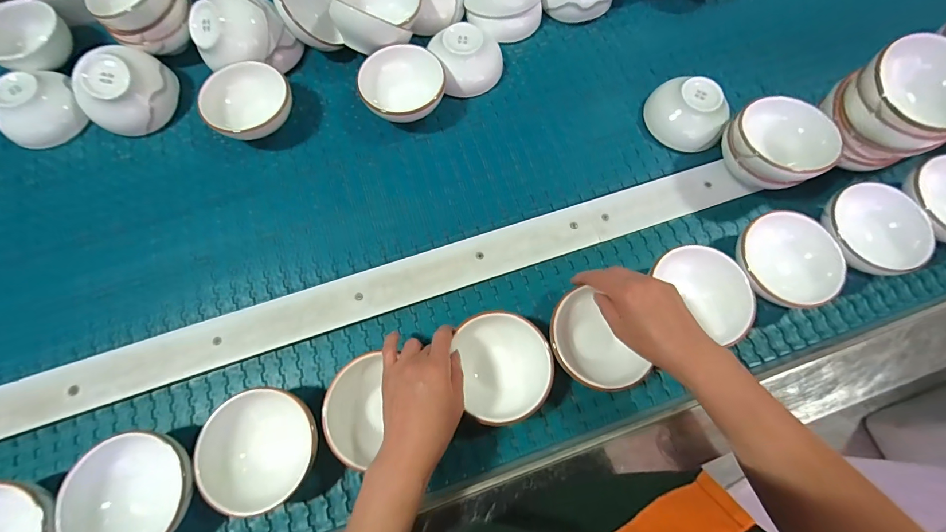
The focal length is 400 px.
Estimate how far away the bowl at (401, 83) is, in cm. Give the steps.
Edge pixels: (357, 81), (445, 81)
Physical size ≈ 11.6 cm
Size in the image = 445 - 357 = 88 px
Distance = focal length · physical size / size in the image = 400 · 11.6 / 88 = 52.7 cm
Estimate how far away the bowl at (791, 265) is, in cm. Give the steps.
Edge pixels: (736, 257), (844, 258)
Physical size ≈ 12.5 cm
Size in the image = √((844 - 736)² + (258 - 257)²) = 108 px
Distance = focal length · physical size / size in the image = 400 · 12.5 / 108 = 46.3 cm
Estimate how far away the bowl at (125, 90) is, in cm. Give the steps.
Edge pixels: (72, 89), (180, 89)
Physical size ≈ 13.8 cm
Size in the image = 180 - 72 = 108 px
Distance = focal length · physical size / size in the image = 400 · 13.8 / 108 = 51.1 cm
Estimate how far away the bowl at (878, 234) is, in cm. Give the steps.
Edge pixels: (822, 225), (932, 225)
Physical size ≈ 12.8 cm
Size in the image = 932 - 822 = 110 px
Distance = focal length · physical size / size in the image = 400 · 12.8 / 110 = 46.5 cm
